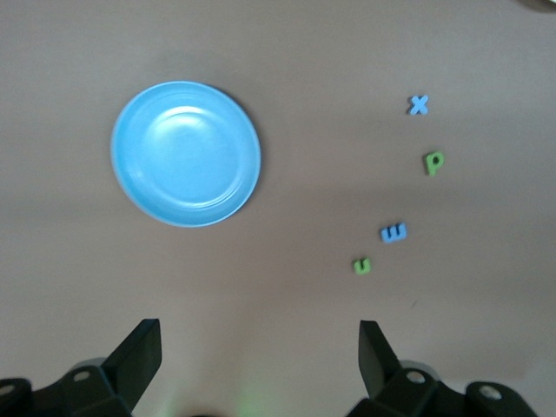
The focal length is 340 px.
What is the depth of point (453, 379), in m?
0.639
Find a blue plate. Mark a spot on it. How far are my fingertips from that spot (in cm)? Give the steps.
Where the fingertips would meet: pixel (259, 339), depth ≈ 16.4 cm
Blue plate: pixel (186, 149), depth ≈ 47.4 cm
Forward = object depth - fingertip depth = 47.4 - 16.4 = 31.0 cm
Right of the fingertips ≈ -12.3 cm
Down from the fingertips ≈ -15.0 cm
Straight-line distance = √(forward² + right² + down²) = √(31.0² + (-12.3)² + (-15.0)²) = 36.6 cm
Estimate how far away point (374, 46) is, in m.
0.442
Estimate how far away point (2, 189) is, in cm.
48.9
